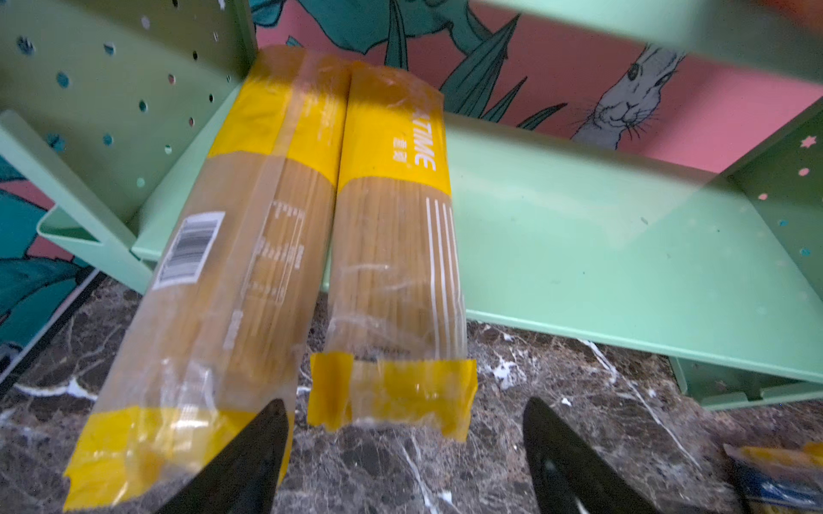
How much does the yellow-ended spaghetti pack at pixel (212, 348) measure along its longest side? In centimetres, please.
27.7 centimetres
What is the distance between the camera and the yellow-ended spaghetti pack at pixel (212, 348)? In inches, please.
4.5 inches
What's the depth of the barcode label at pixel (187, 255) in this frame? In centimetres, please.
13.5 centimetres
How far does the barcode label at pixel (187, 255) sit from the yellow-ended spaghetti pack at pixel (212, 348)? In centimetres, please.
4.7 centimetres
